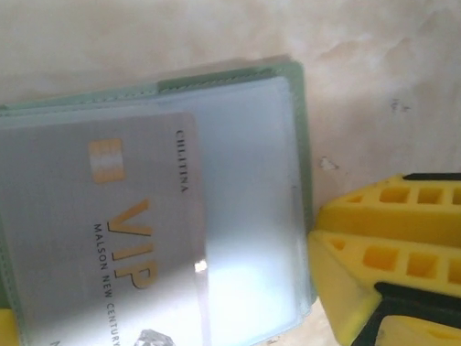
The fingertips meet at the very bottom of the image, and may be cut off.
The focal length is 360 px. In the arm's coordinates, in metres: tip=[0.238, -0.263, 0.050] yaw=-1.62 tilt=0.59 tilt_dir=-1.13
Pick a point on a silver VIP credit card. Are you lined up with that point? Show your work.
Silver VIP credit card: at (120, 253)
Spot straight below the gripper: (162, 297)
Error right in the image ~ -0.013 m
Error up in the image ~ 0.016 m
Image right, in the arm's axes = (cos(yaw), sin(yaw)) = (cos(-1.62), sin(-1.62)) = (-0.049, -0.999)
Image up, in the arm's axes = (-sin(yaw), cos(yaw)) = (0.999, -0.049)
Move = error right * image right + error up * image up = -0.013 * (-0.049, -0.999) + 0.016 * (0.999, -0.049) = (0.017, 0.012) m
New position = tip + move = (0.238, -0.263) + (0.017, 0.012) = (0.255, -0.251) m
Length of the move = sqrt(0.017**2 + 0.012**2) = 0.021 m
Lined up (within 0.02 m)? 0.021 >= 0.02, so no
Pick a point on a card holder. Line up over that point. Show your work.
Card holder: at (275, 77)
Spot straight below the gripper: (162, 297)
Error right in the image ~ 0.048 m
Error up in the image ~ 0.070 m
Image right, in the arm's axes = (cos(yaw), sin(yaw)) = (cos(-1.62), sin(-1.62)) = (-0.049, -0.999)
Image up, in the arm's axes = (-sin(yaw), cos(yaw)) = (0.999, -0.049)
Move = error right * image right + error up * image up = 0.048 * (-0.049, -0.999) + 0.070 * (0.999, -0.049) = (0.068, -0.051) m
New position = tip + move = (0.238, -0.263) + (0.068, -0.051) = (0.306, -0.314) m
Length of the move = sqrt(0.068**2 + (-0.051)**2) = 0.085 m
Lined up before moving (within 0.02 m)? 0.085 >= 0.02, so no
